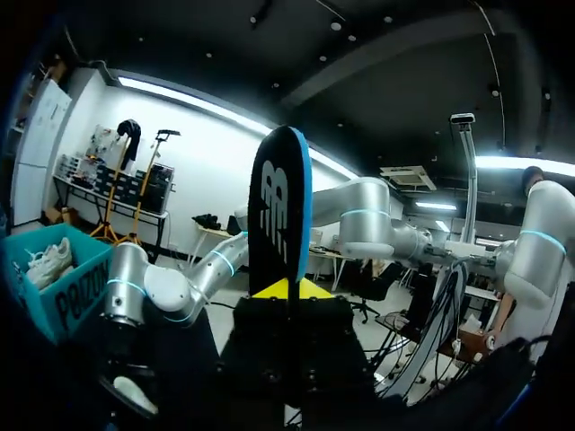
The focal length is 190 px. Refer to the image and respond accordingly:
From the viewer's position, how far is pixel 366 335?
1894 mm

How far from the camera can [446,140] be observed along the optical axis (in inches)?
93.77

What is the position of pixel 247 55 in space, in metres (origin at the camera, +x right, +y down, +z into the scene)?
(-0.642, -2.280, 2.003)

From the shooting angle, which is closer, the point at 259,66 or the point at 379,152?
the point at 259,66

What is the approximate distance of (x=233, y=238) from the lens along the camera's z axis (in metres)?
0.582

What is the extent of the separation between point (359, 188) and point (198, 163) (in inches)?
113.84

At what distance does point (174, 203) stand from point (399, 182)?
4417 mm

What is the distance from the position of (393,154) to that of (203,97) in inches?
154.17

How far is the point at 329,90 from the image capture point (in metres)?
2.483

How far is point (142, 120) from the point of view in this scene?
2110 mm

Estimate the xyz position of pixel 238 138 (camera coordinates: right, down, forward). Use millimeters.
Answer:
(-906, -1246, 2986)

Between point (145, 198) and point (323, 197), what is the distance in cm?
258.2

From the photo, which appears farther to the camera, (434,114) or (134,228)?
(434,114)

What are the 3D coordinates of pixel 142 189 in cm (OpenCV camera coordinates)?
(-181.4, -27.4, 176.6)

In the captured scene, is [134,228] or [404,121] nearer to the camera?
[134,228]

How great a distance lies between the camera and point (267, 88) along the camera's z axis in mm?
2793

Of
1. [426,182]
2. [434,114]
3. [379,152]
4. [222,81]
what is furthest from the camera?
[379,152]

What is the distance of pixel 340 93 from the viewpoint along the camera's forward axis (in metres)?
2.485

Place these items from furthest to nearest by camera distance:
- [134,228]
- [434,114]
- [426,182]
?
1. [426,182]
2. [434,114]
3. [134,228]

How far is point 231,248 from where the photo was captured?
542 mm

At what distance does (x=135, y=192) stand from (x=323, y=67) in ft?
9.550

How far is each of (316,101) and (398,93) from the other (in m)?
1.404

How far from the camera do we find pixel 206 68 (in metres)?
2.259
